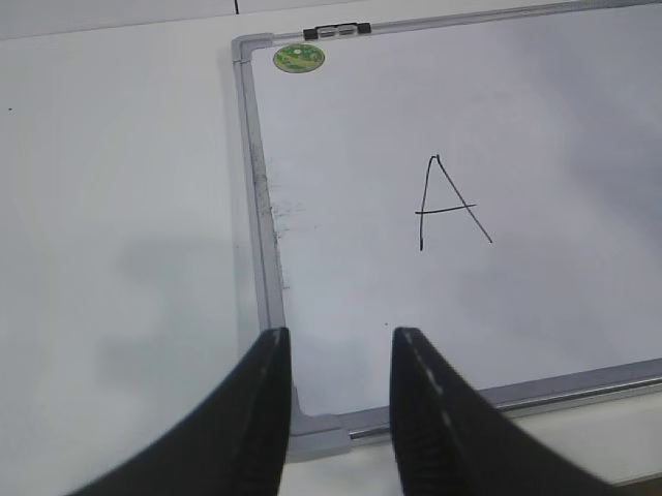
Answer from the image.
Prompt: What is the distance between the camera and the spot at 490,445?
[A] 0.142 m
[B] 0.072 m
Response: B

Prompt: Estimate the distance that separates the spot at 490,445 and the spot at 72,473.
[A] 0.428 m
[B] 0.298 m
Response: B

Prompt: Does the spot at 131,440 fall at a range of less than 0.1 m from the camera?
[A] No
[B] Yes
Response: A

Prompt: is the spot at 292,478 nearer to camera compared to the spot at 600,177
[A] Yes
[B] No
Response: A

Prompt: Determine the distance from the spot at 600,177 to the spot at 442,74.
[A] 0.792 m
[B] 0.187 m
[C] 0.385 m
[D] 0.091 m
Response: B

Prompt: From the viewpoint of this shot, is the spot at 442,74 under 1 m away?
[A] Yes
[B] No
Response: A

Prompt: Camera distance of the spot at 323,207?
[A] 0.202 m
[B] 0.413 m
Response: B

